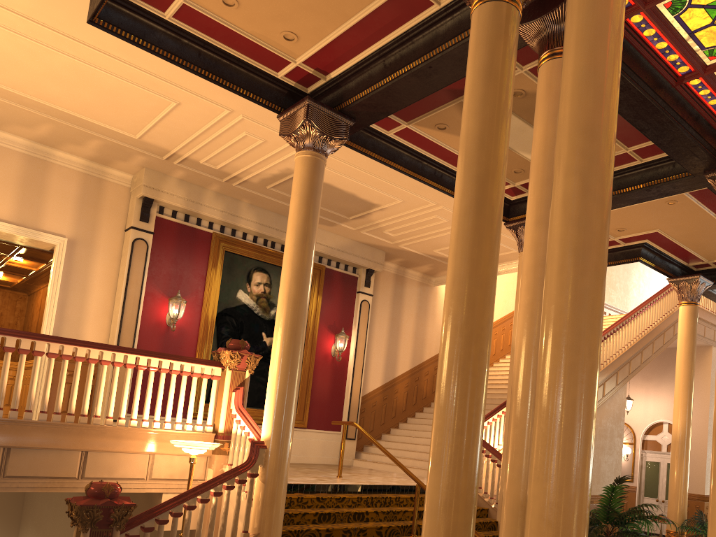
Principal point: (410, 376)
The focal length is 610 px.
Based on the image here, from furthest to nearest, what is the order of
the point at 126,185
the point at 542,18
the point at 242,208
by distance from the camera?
the point at 242,208
the point at 126,185
the point at 542,18

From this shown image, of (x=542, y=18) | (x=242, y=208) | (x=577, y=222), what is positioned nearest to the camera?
(x=577, y=222)

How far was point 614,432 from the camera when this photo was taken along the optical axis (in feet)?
46.5

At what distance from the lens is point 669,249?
11.5 m

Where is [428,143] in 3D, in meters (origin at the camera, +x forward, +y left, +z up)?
(8.20, -0.26, 3.14)

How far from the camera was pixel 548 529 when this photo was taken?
330 centimetres

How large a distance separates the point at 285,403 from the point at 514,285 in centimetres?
1226

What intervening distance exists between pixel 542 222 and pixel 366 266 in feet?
29.2

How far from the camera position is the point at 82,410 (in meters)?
6.56

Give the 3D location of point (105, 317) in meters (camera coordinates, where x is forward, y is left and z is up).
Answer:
(10.26, 5.08, 1.00)

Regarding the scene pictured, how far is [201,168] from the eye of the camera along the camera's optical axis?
997 cm

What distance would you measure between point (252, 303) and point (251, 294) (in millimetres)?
163

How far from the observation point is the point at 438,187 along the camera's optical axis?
8.93m

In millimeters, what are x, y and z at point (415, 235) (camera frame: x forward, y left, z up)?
(12311, -158, 2866)

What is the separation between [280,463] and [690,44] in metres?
5.80

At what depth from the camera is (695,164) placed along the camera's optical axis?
7494 mm

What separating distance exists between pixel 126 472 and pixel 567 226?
18.4 feet

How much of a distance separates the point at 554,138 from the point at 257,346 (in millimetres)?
8300

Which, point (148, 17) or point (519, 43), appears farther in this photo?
point (148, 17)

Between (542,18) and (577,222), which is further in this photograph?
(542,18)

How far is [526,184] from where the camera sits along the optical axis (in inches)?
362

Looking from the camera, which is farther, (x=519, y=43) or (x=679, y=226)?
(x=679, y=226)

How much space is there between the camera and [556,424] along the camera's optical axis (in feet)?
11.0
